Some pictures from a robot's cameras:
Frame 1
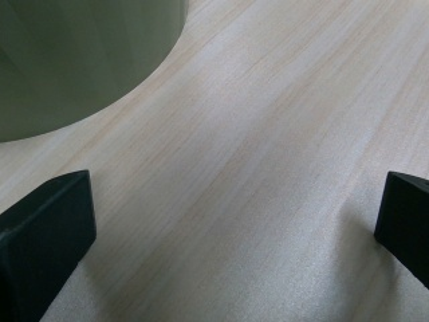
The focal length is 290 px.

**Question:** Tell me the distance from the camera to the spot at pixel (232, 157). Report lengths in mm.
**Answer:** The camera is separated from the spot at pixel (232, 157) by 111 millimetres.

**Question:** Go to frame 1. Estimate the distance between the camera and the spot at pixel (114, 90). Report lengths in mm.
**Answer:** Judging by eye, the spot at pixel (114, 90) is 117 millimetres from the camera.

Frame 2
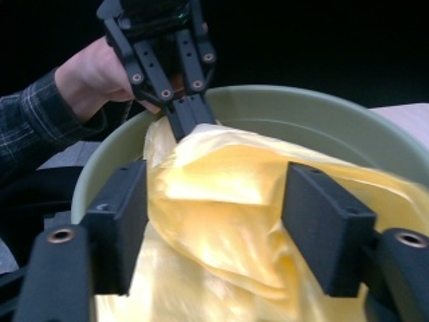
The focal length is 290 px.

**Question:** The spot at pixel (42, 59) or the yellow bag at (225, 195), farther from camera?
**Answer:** Measured from the camera, the farther of the spot at pixel (42, 59) and the yellow bag at (225, 195) is the spot at pixel (42, 59).

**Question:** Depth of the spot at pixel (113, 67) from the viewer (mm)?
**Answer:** From the viewpoint of this photo, the spot at pixel (113, 67) is 225 millimetres away.

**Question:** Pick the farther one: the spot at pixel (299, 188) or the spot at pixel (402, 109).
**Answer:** Between the spot at pixel (299, 188) and the spot at pixel (402, 109), the more distant from the lens is the spot at pixel (402, 109).

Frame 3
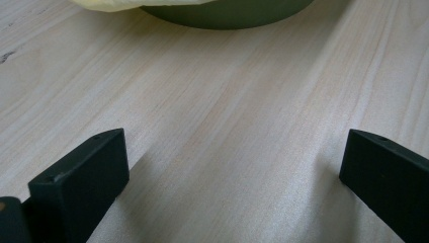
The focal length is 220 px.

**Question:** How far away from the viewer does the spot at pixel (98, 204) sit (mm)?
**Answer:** In this image, the depth of the spot at pixel (98, 204) is roughly 66 millimetres.

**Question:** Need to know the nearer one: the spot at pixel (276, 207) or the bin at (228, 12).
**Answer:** Of the spot at pixel (276, 207) and the bin at (228, 12), the lower depth value goes to the spot at pixel (276, 207).

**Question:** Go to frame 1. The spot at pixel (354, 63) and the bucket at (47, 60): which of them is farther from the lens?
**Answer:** Ranking the spot at pixel (354, 63) and the bucket at (47, 60) by depth, the farther comes out as the spot at pixel (354, 63).

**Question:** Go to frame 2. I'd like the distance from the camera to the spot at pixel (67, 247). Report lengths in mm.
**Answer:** The depth of the spot at pixel (67, 247) is 60 millimetres.

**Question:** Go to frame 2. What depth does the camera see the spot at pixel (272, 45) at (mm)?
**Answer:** The spot at pixel (272, 45) is at a depth of 1130 millimetres.

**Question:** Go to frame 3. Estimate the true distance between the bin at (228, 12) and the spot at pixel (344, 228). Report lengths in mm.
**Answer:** As the crow flies, the bin at (228, 12) to the spot at pixel (344, 228) is 120 millimetres.

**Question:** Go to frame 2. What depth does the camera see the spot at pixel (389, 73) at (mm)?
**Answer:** Looking through the camera, the spot at pixel (389, 73) is about 1276 millimetres away.

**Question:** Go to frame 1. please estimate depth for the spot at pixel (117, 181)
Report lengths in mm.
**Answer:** The camera sees the spot at pixel (117, 181) at a depth of 106 millimetres.

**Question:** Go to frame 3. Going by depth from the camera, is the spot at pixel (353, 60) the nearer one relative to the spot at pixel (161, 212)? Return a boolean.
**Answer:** false

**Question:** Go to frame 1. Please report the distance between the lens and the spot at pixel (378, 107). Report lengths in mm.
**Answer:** Measured from the camera, the spot at pixel (378, 107) is 123 millimetres away.

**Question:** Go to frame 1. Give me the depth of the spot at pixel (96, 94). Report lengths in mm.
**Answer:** The image puts the spot at pixel (96, 94) at a depth of 111 millimetres.

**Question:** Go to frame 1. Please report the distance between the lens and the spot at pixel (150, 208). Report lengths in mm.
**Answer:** Measured from the camera, the spot at pixel (150, 208) is 101 millimetres away.

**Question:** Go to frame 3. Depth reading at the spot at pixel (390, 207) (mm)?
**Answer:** From where the picture was taken, the spot at pixel (390, 207) is about 67 millimetres away.

